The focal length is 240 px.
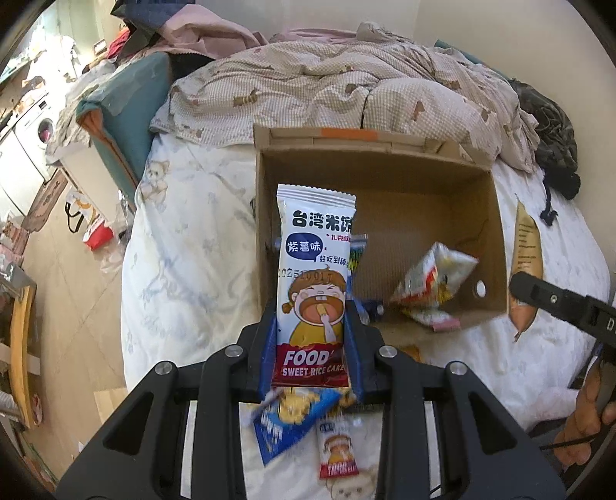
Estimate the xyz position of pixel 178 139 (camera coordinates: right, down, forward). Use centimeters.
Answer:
(-30.4, -24.9, 44.9)

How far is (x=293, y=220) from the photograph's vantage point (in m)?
0.115

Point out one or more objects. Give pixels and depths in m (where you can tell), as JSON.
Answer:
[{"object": "small rice cake packet", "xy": [337, 448], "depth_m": 0.186}, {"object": "tan packet", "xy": [526, 265]}, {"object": "blue packet", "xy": [293, 423], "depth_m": 0.172}, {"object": "cluttered floor", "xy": [69, 289]}, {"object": "checked quilt", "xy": [347, 85], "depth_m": 0.441}, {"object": "open cardboard box", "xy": [385, 162], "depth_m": 0.229}]

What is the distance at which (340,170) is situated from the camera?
0.824 feet

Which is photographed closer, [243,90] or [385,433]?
[385,433]

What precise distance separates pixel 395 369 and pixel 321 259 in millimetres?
60

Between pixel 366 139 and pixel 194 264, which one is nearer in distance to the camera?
pixel 194 264

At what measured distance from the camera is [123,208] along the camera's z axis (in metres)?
0.654

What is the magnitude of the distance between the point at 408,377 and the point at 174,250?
1.136 feet

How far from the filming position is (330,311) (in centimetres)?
10.5

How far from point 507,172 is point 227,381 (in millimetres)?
750

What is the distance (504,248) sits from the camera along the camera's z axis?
0.702 feet

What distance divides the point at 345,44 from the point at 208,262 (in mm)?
738

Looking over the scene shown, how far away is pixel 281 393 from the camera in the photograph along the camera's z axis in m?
0.210

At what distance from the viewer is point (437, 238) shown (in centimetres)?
31.3

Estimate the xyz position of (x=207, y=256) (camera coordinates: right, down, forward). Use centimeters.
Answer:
(-14.6, 1.4, 31.8)

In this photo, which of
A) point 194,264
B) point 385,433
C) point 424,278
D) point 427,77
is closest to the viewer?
point 385,433

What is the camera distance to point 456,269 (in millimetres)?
228
